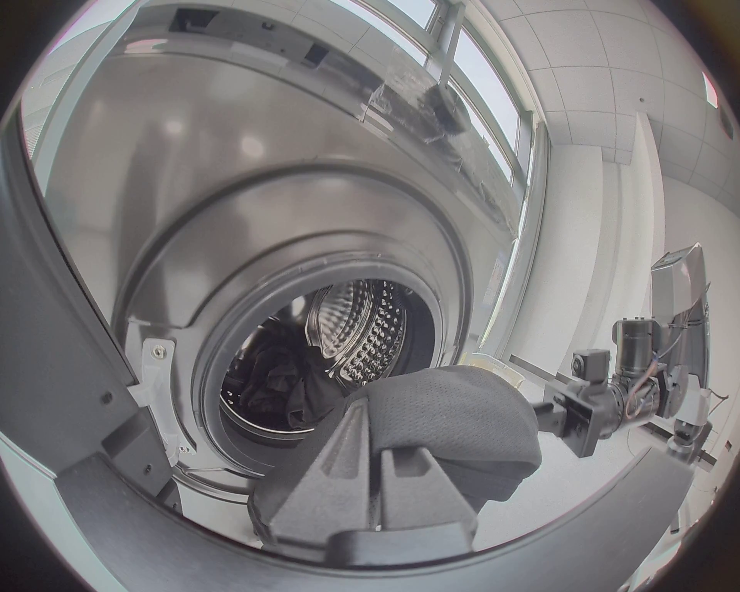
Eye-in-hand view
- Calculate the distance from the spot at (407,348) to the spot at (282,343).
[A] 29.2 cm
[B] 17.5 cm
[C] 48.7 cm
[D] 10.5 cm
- [A]
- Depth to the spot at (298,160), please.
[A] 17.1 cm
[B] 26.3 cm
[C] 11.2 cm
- [C]
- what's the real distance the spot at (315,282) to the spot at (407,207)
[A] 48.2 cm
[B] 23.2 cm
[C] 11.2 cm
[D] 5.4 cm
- [C]
